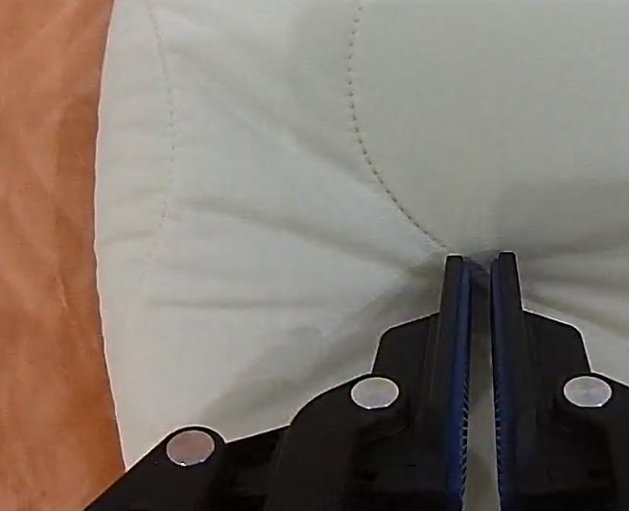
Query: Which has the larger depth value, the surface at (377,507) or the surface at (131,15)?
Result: the surface at (131,15)
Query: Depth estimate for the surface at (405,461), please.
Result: ~7.3 centimetres
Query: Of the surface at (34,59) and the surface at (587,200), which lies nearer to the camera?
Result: the surface at (587,200)
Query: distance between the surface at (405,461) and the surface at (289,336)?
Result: ~4.9 centimetres
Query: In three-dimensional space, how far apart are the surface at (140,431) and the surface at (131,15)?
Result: ~9.3 centimetres
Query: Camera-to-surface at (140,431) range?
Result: ~12.5 centimetres
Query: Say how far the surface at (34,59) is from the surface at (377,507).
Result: ~22.8 centimetres
